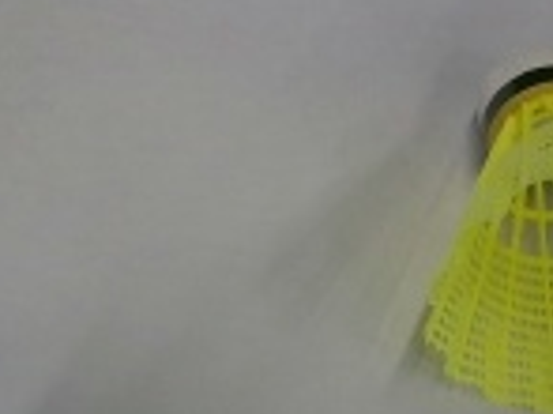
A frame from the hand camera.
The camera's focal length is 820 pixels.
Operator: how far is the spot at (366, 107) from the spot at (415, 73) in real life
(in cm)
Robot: About 2.1 cm
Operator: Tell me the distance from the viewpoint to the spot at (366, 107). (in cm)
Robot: About 20.4 cm
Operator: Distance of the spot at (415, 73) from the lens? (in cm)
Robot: About 21.7 cm
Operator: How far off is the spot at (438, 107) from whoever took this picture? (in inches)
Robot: About 8.3 in
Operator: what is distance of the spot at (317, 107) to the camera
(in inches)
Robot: About 7.8 in
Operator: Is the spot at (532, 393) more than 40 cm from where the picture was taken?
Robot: No
